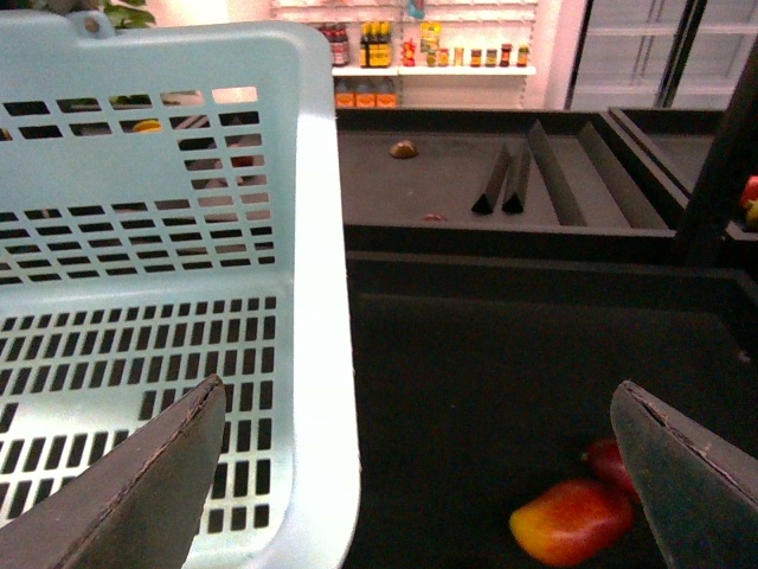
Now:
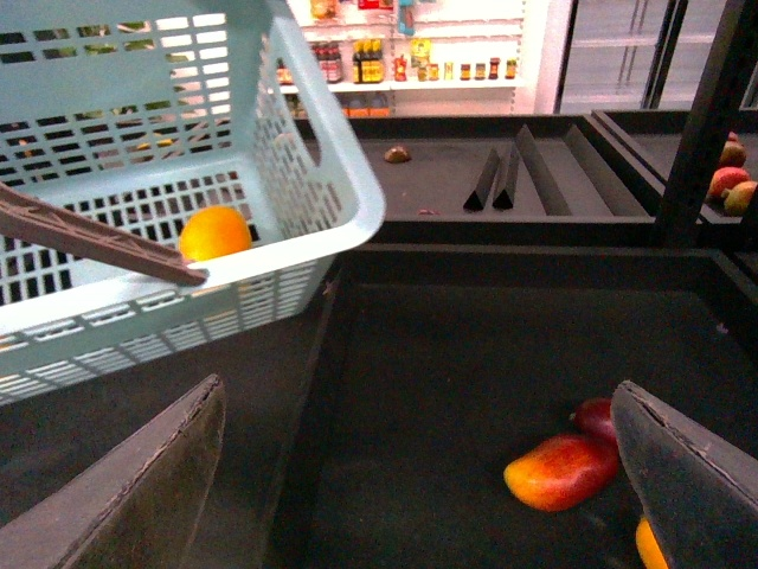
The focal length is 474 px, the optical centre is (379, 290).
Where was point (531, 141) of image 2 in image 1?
[543, 139]
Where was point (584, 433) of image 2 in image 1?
[597, 477]
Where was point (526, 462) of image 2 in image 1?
[534, 512]
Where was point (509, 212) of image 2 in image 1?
[520, 218]
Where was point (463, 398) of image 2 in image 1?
[467, 428]
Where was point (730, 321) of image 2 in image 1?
[752, 349]
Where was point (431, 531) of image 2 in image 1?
out of view
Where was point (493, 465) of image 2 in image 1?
[497, 507]
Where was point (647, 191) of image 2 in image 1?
[665, 199]
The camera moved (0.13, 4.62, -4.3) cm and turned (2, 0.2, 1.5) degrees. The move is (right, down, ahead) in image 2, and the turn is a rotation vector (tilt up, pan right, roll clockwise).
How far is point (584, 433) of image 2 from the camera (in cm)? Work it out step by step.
Same point in image 1: (597, 477)
Lens distortion: small
With the camera's turn undone = (597, 477) rotated by (-2, -0.2, -1.5) degrees = (603, 490)
Shift in y = 490 - 433 = 57 px
Pixels from centre = 490 - 290 = 200 px
Depth = (focal length × move down - pixels from centre × move ahead) / shift = (474 × 4.62 - 200 × (-4.3)) / 57 = (2189.88 - (-860)) / 57 = 3049.88 / 57 = 53.5 cm
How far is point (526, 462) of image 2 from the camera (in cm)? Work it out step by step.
Same point in image 1: (534, 512)
Lens distortion: small
With the camera's turn undone = (534, 512) rotated by (-2, -0.2, -1.5) degrees = (541, 528)
Shift in y = 528 - 462 = 66 px
Pixels from centre = 528 - 290 = 238 px
Depth = (focal length × move down - pixels from centre × move ahead) / shift = (474 × 4.62 - 238 × (-4.3)) / 66 = (2189.88 - (-1023.4)) / 66 = 3213.28 / 66 = 48.7 cm
